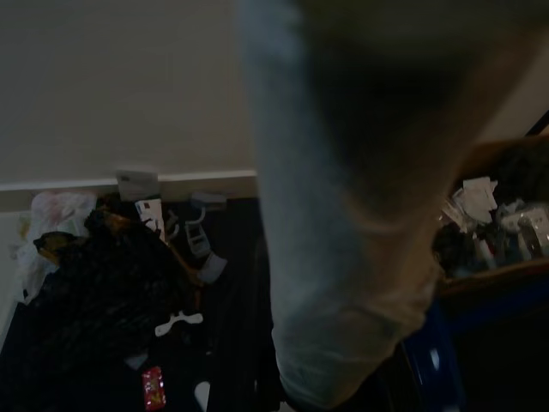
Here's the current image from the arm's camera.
From the camera's viewpoint, the closer of the surface at [292, 392] and the surface at [98, 330] is the surface at [292, 392].
The distance between the lens and the surface at [69, 209] is 0.737 meters.
The estimated depth of the surface at [460, 106] from the camera is 0.042 meters.
Measured from the camera, the closer of the surface at [270, 337] and the surface at [142, 212] is the surface at [270, 337].
The distance of the surface at [374, 77] from the surface at [142, 212] is about 0.753 meters.
The surface at [374, 77] has a depth from the camera of 0.042 meters.
